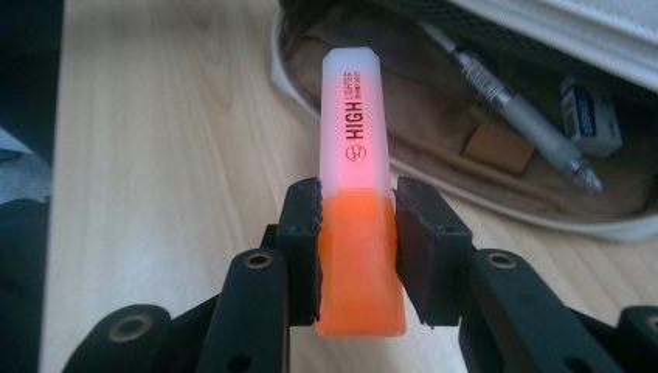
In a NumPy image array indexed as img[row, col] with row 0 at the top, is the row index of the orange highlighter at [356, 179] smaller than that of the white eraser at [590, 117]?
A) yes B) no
B
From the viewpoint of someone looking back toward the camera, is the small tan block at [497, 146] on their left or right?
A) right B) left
B
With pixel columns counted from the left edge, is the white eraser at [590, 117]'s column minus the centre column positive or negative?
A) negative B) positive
B
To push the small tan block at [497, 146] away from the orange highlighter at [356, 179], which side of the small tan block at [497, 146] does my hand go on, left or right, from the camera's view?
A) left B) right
A
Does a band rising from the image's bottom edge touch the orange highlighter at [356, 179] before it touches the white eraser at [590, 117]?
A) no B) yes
B
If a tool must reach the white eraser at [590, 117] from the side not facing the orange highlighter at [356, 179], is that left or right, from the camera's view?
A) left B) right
B
